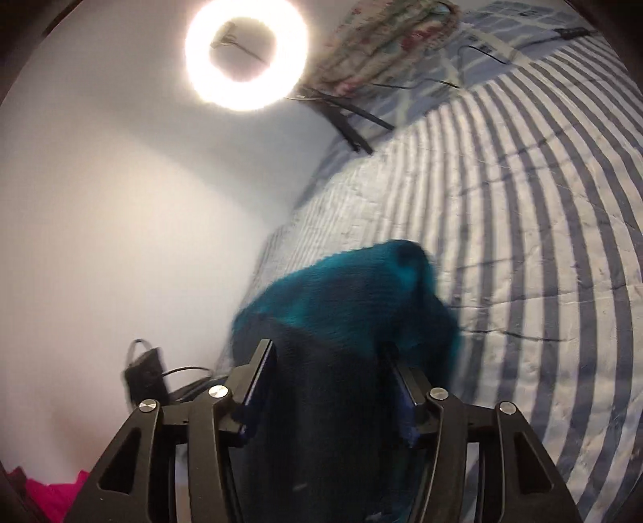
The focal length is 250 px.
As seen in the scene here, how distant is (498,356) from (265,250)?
688 millimetres

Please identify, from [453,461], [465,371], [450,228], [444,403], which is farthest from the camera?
[450,228]

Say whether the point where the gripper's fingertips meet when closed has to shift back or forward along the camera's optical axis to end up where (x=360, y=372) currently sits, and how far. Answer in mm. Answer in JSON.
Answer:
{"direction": "back", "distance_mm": 30}

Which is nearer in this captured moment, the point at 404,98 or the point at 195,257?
the point at 404,98

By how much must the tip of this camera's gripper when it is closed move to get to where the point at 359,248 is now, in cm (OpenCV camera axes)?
(4.2, -7.2, 15.3)

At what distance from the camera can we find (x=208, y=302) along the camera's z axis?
641 millimetres

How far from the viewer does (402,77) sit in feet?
1.91

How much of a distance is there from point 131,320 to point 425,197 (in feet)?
2.36

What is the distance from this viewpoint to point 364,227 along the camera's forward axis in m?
0.29

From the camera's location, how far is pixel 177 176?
2.049ft

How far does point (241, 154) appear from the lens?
0.73 meters

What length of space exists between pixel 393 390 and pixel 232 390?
63mm

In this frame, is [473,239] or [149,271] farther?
[149,271]

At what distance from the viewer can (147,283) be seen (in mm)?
559

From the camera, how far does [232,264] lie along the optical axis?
27.09 inches

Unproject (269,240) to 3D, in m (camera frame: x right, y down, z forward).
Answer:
(-0.156, -0.115, 0.723)

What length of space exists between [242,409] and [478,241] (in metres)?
0.16

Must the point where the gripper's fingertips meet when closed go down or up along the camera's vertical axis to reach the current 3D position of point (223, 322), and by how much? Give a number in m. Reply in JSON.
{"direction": "down", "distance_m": 0.086}

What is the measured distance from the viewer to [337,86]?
0.77m

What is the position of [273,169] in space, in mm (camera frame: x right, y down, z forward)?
(-166, -378, 779)

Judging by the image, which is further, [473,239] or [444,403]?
[473,239]

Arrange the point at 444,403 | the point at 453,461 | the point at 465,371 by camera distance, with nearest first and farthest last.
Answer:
the point at 453,461
the point at 444,403
the point at 465,371

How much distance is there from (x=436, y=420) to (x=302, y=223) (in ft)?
1.69

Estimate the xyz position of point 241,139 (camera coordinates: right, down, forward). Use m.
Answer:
(-0.281, -0.489, 0.731)

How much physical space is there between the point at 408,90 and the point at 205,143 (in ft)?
2.12

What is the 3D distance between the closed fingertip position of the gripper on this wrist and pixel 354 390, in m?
0.04

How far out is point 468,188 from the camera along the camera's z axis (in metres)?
0.17
